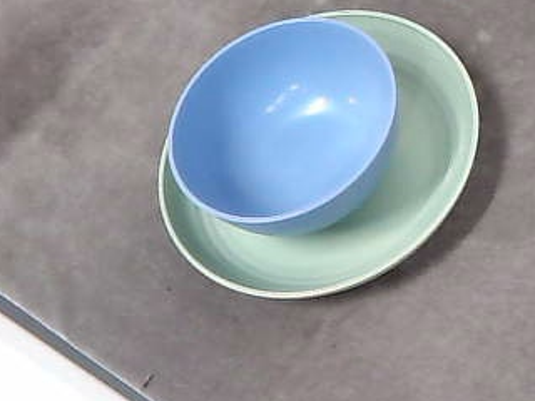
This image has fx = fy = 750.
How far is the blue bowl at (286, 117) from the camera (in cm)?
42.8
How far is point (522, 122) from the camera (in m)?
0.44
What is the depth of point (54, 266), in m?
0.50
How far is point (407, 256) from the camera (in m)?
0.41
